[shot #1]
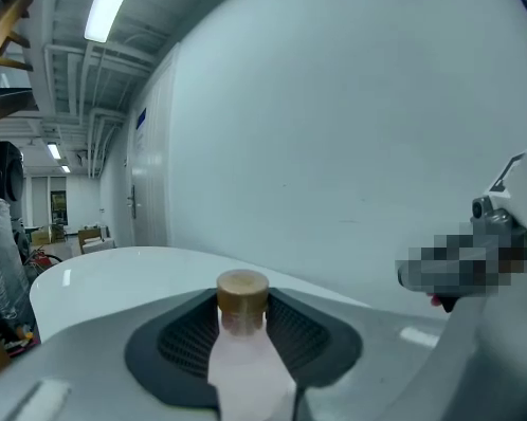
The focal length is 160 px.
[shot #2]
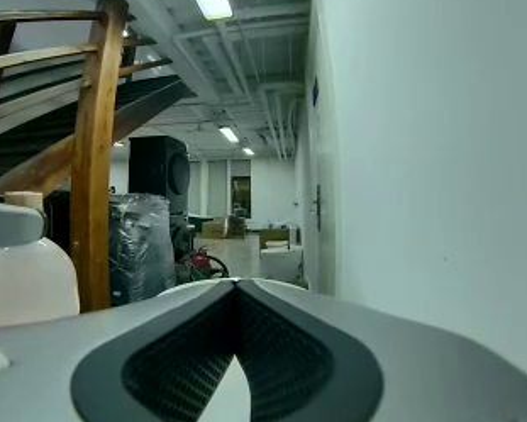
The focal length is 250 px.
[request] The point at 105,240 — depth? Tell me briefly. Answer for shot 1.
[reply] Its depth is about 2.234 m.
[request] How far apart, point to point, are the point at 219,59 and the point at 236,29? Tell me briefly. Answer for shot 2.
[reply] approx 0.479 m
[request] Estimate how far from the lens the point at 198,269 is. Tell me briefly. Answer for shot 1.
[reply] 0.441 m.
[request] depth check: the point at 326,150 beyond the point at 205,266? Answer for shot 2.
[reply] Nope
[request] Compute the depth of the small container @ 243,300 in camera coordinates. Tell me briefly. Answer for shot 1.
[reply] The small container @ 243,300 sits about 0.082 m away.
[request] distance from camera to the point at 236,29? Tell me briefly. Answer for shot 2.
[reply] It's 1.518 m away.
